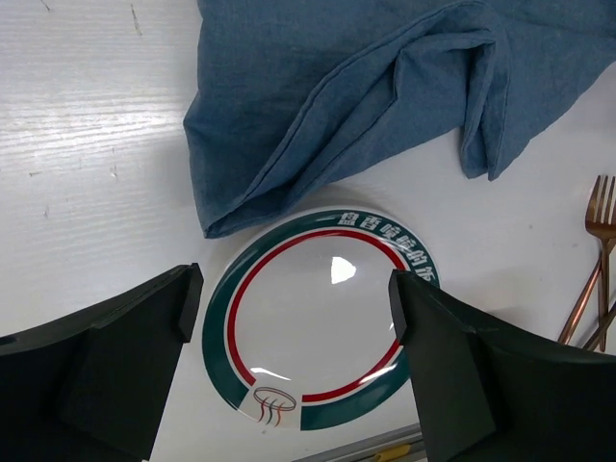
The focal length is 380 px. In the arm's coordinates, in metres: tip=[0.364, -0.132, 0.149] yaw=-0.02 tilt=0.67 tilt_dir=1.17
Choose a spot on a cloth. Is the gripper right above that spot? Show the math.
Cloth: pixel (318, 89)
Where the gripper would land: (257, 223)
Error right in the picture ≈ 0.040 m
Error up in the picture ≈ 0.080 m
Picture right, in the arm's axes = (cos(yaw), sin(yaw)) = (cos(-0.02), sin(-0.02)) = (1.000, -0.020)
Picture up, in the arm's axes = (-sin(yaw), cos(yaw)) = (0.020, 1.000)
Move = error right * picture right + error up * picture up = 0.040 * (1.000, -0.020) + 0.080 * (0.020, 1.000) = (0.042, 0.079) m
Goal = tip + move = (0.364, -0.132) + (0.042, 0.079) = (0.406, -0.053) m
Distance to move = sqrt(0.042^2 + 0.079^2) = 0.089 m
Lined up (within 0.02 m)? 0.089 >= 0.02, so no
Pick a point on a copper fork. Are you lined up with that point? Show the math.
Copper fork: pixel (600, 212)
Where the gripper would land: (257, 223)
Error right in the picture ≈ 0.338 m
Error up in the picture ≈ -0.019 m (measured parallel to the ground, though from here the point appears above the landing spot)
Picture right, in the arm's axes = (cos(yaw), sin(yaw)) = (cos(-0.02), sin(-0.02)) = (1.000, -0.020)
Picture up, in the arm's axes = (-sin(yaw), cos(yaw)) = (0.020, 1.000)
Move = error right * picture right + error up * picture up = 0.338 * (1.000, -0.020) + (-0.019) * (0.020, 1.000) = (0.338, -0.026) m
Goal = tip + move = (0.364, -0.132) + (0.338, -0.026) = (0.702, -0.158) m
Distance to move = sqrt(0.338^2 + (-0.026)^2) = 0.339 m
Lined up (within 0.02 m)? 0.339 >= 0.02, so no
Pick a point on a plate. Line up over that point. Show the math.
Plate: pixel (302, 351)
Where the gripper would land: (257, 223)
Error right in the picture ≈ 0.042 m
Error up in the picture ≈ -0.128 m
Picture right, in the arm's axes = (cos(yaw), sin(yaw)) = (cos(-0.02), sin(-0.02)) = (1.000, -0.020)
Picture up, in the arm's axes = (-sin(yaw), cos(yaw)) = (0.020, 1.000)
Move = error right * picture right + error up * picture up = 0.042 * (1.000, -0.020) + (-0.128) * (0.020, 1.000) = (0.039, -0.129) m
Goal = tip + move = (0.364, -0.132) + (0.039, -0.129) = (0.403, -0.261) m
Distance to move = sqrt(0.039^2 + (-0.129)^2) = 0.135 m
Lined up before the move (within 0.02 m)? 0.135 >= 0.02, so no
